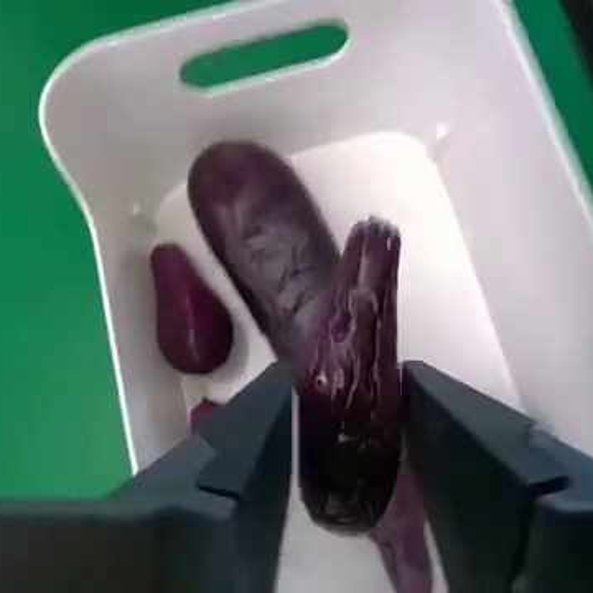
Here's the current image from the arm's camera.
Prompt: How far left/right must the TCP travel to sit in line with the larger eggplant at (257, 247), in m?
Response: Left by 0.023 metres

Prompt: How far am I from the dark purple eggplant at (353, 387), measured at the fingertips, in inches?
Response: About 0.6 inches

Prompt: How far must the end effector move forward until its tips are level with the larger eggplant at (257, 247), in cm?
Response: About 8.0 centimetres

